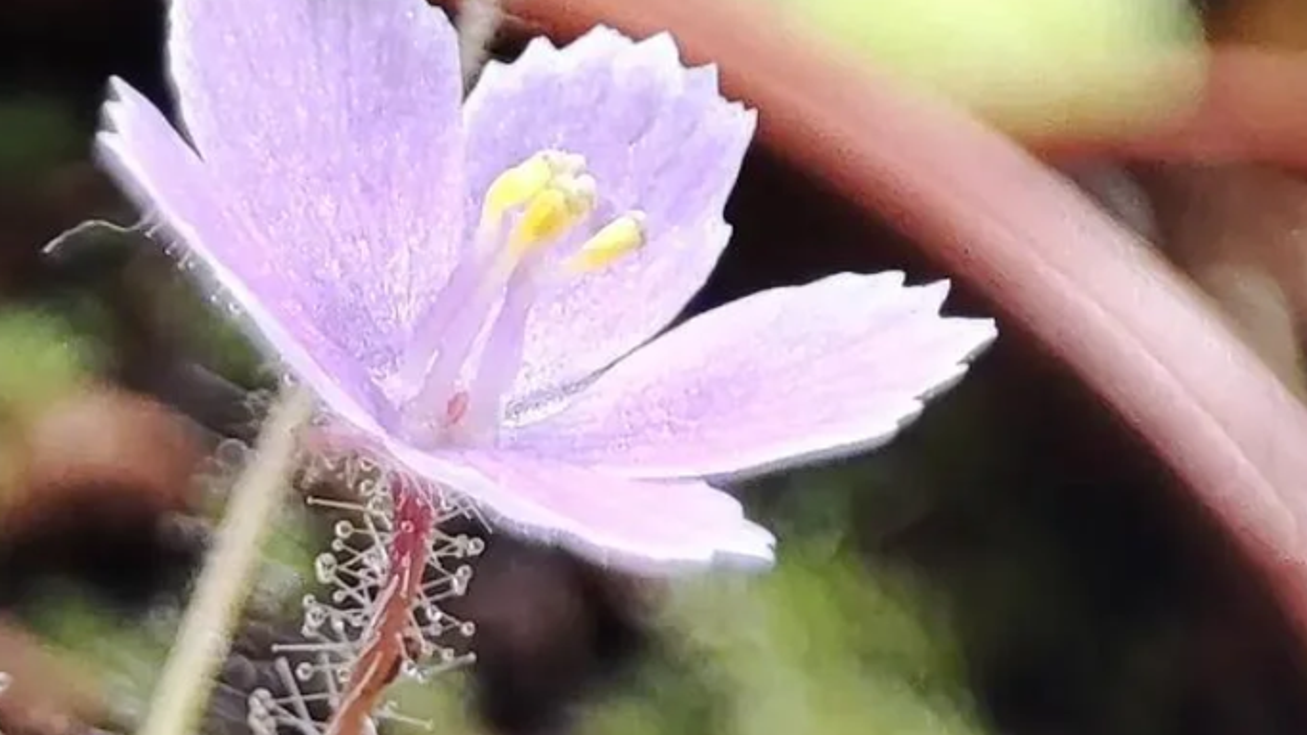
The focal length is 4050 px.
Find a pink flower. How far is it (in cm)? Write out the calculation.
Pixel: (506, 255)
Opposite edges: (173, 54), (844, 454)
Size in pixels = sqrt((844 - 173)^2 + (454 - 54)^2) = 781 px
True size: about 1.6 cm
Distance = focal length * true size / size in pixels = 4050 * 1.6 / 781 = 8.3 cm
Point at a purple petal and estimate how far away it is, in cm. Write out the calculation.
Pixel: (762, 381)
Opposite edges: (502, 454), (994, 326)
Size in pixels = sqrt((994 - 502)^2 + (454 - 326)^2) = 508 px
True size: about 1.0 cm
Distance = focal length * true size / size in pixels = 4050 * 1.0 / 508 = 8.0 cm
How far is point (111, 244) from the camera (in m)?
0.125
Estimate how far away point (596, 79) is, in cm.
8.9
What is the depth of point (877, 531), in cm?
12.5
